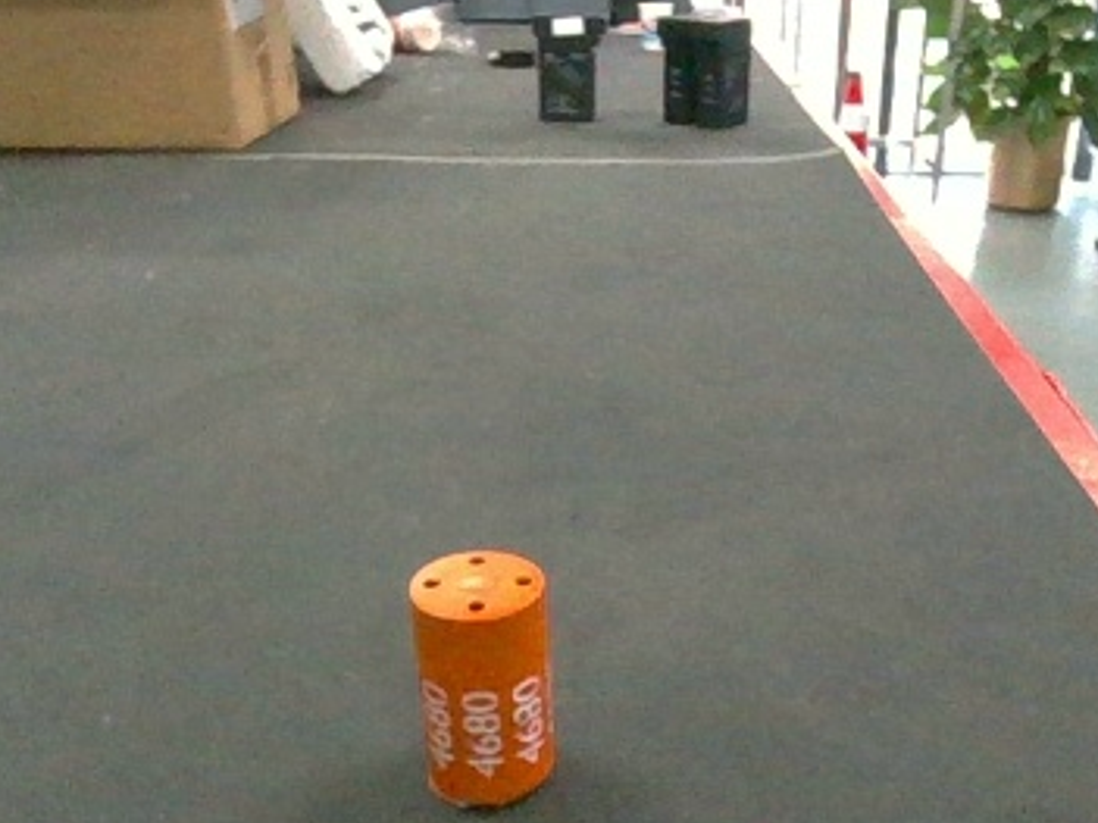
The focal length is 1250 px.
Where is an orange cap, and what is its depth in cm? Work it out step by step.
Pixel: (483, 677)
Opposite edges: (476, 552), (490, 808)
Size in the image = √((490 - 476)² + (808 - 552)²) = 256 px
True size ≈ 8.7 cm
Distance from the camera = focal length × true size / size in the image = 1250 × 8.7 / 256 = 42.5 cm
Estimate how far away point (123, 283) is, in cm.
100.0
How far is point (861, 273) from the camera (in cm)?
103.0
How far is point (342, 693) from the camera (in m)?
0.488
